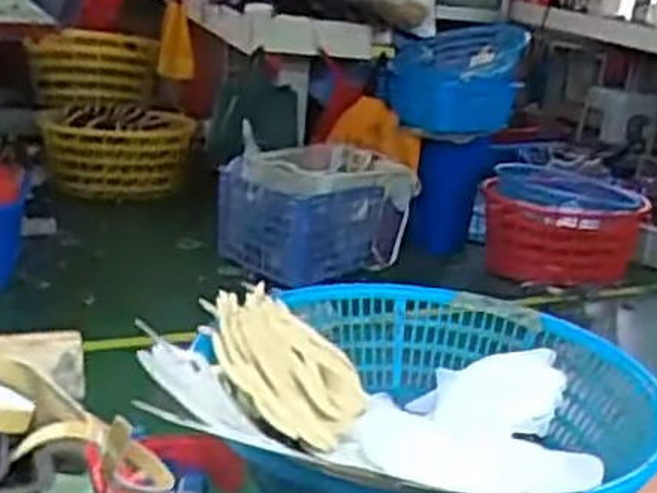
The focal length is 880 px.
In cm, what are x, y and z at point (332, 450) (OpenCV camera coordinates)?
(0.5, 23.4, 100.4)

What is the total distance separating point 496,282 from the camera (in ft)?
9.152

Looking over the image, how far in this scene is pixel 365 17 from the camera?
2.831 m

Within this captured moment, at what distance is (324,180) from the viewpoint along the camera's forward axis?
8.729 ft

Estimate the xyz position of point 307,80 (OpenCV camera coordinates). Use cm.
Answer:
(-6.4, -53.2, 286.7)

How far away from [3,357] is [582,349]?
76.2cm

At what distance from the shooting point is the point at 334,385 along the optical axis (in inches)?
41.50

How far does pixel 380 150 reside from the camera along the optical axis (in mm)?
2852

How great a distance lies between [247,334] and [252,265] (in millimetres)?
1847

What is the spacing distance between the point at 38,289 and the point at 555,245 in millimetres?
1581

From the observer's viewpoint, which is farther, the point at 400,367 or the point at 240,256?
the point at 240,256

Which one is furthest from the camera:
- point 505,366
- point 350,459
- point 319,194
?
point 319,194

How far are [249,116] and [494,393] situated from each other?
1.868 metres

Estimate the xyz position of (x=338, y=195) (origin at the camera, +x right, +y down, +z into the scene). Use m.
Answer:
(0.034, -0.154, 2.689)

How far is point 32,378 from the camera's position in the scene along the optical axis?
0.548 meters

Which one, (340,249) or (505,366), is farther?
(340,249)

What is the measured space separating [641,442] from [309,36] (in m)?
2.017

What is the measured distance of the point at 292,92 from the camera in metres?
2.888

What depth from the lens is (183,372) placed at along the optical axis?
86.7 centimetres

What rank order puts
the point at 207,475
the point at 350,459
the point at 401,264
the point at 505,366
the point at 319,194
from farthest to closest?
the point at 401,264, the point at 319,194, the point at 505,366, the point at 350,459, the point at 207,475

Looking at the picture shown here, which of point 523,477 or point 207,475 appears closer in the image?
point 207,475

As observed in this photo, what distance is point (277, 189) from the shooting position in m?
2.679

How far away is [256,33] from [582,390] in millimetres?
1874
